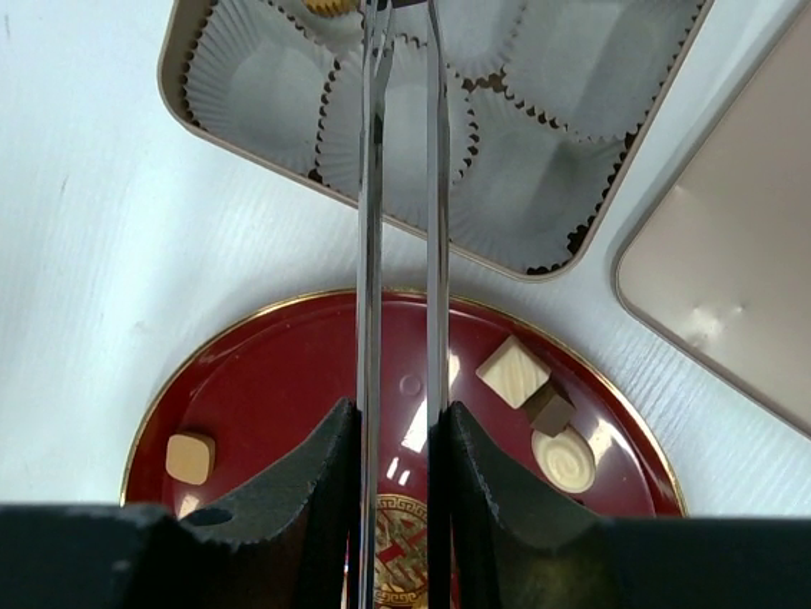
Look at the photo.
Which direction and how far sideways to align the fingertips with the tan square at 513,371 in centimeters?

5.0 right

How far must I push the gripper forward so the fingertips line up with the tan square at 513,371 in centimeters? Just the number.

7.7

